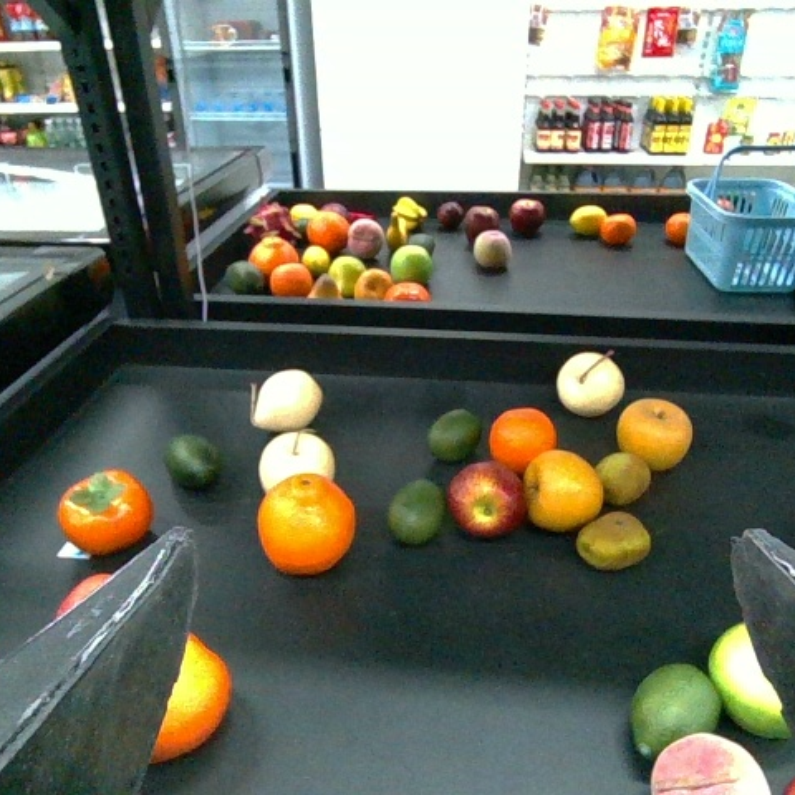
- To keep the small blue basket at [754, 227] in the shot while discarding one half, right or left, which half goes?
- left
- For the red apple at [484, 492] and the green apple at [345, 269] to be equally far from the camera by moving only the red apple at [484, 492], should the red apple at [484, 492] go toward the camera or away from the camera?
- away from the camera
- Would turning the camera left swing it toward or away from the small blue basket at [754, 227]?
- away from
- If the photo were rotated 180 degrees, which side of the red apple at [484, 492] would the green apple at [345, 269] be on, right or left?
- right
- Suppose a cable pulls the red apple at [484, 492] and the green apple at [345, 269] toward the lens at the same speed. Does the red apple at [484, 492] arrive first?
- yes
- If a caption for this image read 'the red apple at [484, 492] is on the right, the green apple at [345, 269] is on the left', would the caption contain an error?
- no
